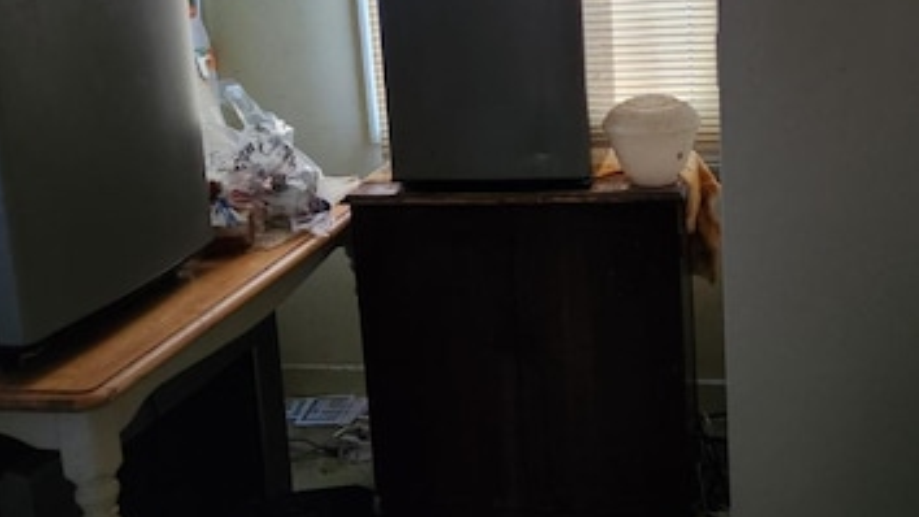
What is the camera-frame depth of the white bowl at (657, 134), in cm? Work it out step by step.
Edge pixels: (602, 127), (700, 127)
Real span parallel to the image plane: about 20.9 cm
Apparent span = 700 - 602 = 98 px
Focal length: about 980 px
Depth = focal length * real span / apparent span = 980 * 20.9 / 98 = 209.0 cm
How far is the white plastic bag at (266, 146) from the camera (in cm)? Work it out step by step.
Edge pixels: (231, 81), (231, 228)
Real span parallel to the image plane: about 31.9 cm
Apparent span = 228 - 81 = 147 px
Depth = focal length * real span / apparent span = 980 * 31.9 / 147 = 212.7 cm
